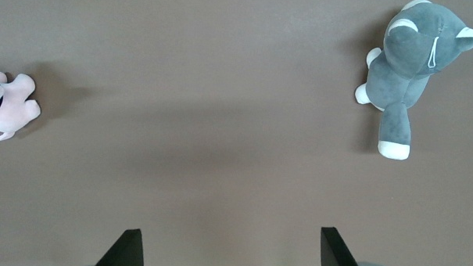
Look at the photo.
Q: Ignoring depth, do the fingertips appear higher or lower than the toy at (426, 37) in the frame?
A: Lower
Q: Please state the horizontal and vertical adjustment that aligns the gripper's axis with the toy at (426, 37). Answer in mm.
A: 273 millimeters right, 153 millimeters up
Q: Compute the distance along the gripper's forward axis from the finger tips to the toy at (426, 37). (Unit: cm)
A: Around 30 centimeters
